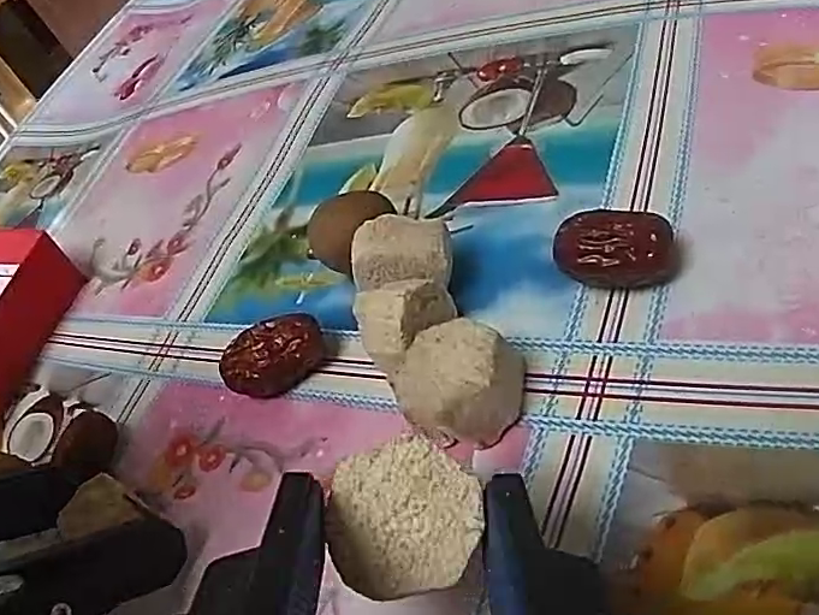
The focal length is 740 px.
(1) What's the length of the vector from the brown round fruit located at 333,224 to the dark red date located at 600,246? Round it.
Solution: 8 centimeters.
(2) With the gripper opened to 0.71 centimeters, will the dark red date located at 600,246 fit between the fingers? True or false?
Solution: False.
